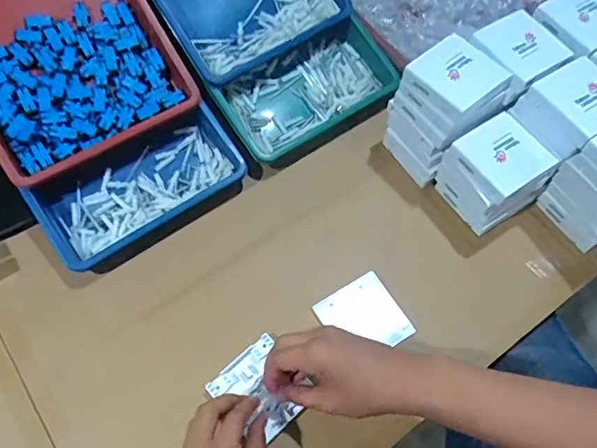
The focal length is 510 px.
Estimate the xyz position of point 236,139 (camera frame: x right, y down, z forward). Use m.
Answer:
(-0.078, -0.106, 0.638)

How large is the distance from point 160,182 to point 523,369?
0.49 m

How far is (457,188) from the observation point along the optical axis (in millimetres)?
610

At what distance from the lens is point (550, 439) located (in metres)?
0.40

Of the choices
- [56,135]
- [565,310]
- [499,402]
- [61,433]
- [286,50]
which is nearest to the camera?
[499,402]

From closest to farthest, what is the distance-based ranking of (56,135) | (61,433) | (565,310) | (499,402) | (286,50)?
1. (499,402)
2. (61,433)
3. (56,135)
4. (286,50)
5. (565,310)

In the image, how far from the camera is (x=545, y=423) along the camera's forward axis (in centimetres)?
40.0

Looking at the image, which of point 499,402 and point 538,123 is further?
point 538,123

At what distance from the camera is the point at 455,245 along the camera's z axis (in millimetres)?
636

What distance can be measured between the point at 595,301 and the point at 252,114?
1.14m

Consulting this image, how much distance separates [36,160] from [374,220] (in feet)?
1.35

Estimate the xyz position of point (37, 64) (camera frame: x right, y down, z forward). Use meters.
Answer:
(-0.305, -0.186, 0.598)

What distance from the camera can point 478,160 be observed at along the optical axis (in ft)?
1.84

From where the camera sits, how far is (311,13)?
69.0 centimetres

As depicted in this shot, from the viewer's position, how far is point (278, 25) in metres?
0.68

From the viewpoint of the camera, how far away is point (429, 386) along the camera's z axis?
1.449 feet

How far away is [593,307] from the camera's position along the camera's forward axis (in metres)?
1.35

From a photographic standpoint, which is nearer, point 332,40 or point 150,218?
point 150,218

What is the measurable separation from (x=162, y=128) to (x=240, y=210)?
0.470 ft

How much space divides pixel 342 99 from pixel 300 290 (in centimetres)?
26.3

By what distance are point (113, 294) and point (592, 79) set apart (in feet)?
1.93

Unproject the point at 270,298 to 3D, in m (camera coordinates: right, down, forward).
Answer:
(-0.036, 0.097, 0.672)

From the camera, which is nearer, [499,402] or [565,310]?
[499,402]
